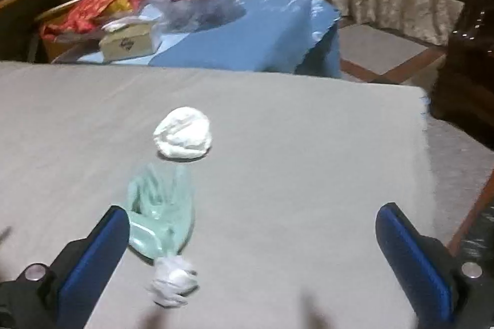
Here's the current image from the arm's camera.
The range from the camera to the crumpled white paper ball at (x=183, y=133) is 32 centimetres.
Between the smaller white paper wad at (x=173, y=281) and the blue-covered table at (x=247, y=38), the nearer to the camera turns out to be the smaller white paper wad.
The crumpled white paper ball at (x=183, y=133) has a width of 6 centimetres.
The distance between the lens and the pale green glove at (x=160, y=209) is 25 centimetres.
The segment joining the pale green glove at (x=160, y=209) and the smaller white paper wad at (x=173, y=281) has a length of 7 centimetres.
